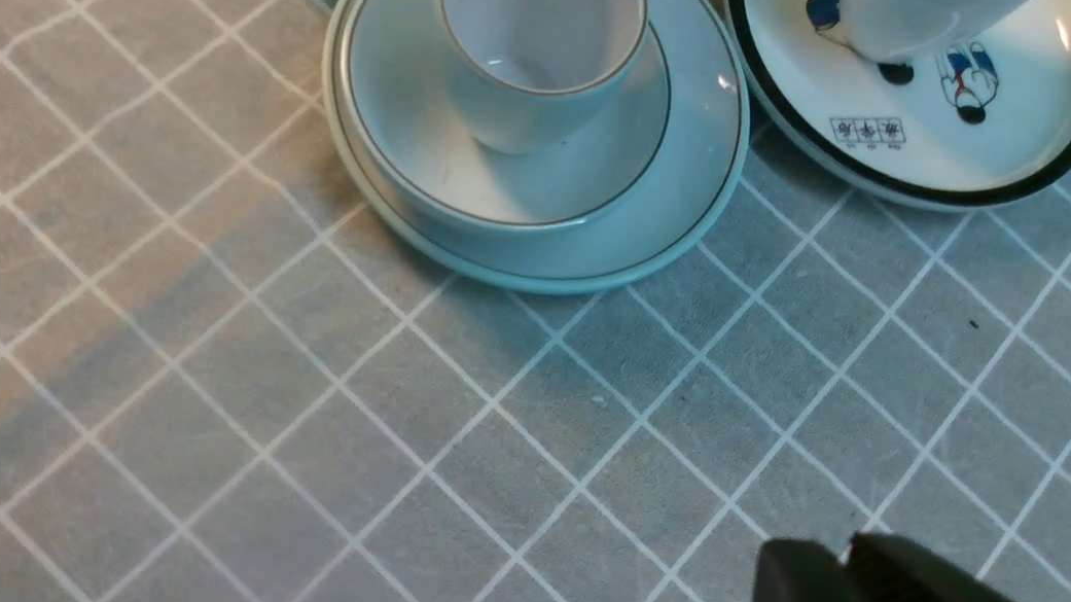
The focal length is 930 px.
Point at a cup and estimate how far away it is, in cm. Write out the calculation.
Location: (544, 33)
Edge pixels: (444, 66), (631, 66)
Apparent size = 631 - 444 = 187 px
Physical size ≈ 6.5 cm
Distance = focal length · physical size / apparent size = 930 · 6.5 / 187 = 32.3 cm
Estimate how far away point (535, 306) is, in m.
0.391
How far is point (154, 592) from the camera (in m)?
0.335
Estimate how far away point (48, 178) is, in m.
0.371
